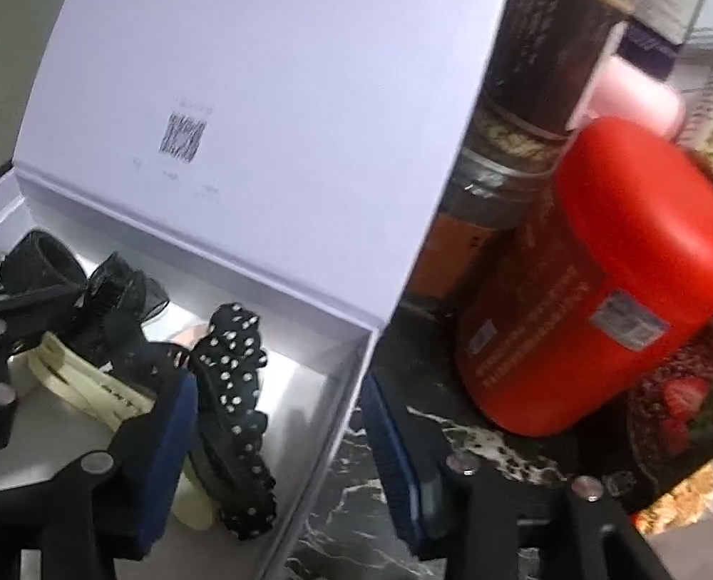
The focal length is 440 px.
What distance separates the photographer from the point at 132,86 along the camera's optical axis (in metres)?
0.155

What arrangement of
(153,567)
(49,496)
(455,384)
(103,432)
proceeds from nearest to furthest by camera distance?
(49,496)
(153,567)
(103,432)
(455,384)

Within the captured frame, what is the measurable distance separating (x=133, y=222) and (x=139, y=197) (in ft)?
0.036

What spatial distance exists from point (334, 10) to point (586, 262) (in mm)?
131

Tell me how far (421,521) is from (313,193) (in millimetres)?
120

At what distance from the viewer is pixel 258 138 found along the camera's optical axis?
0.511 feet

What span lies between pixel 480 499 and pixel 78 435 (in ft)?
0.537

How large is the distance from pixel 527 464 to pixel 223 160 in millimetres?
202

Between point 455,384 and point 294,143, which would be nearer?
point 294,143

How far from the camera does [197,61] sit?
0.495 ft

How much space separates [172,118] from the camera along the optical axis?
157mm

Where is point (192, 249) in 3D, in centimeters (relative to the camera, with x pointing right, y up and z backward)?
(-6.6, 1.6, -16.8)

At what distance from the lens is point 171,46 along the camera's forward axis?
150mm

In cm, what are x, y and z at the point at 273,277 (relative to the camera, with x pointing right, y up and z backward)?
(-3.1, 0.5, -16.3)

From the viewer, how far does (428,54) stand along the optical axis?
0.470 ft

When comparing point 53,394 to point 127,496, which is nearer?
point 127,496

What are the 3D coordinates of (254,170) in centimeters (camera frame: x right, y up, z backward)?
(-3.8, 4.5, -15.8)

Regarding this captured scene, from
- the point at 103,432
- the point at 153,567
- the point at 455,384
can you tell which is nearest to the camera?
the point at 153,567

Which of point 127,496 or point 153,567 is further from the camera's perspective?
point 153,567

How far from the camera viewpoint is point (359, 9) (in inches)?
5.58

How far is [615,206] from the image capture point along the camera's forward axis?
0.129 m

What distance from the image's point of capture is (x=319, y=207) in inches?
6.23

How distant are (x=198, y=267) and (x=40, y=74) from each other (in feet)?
0.436
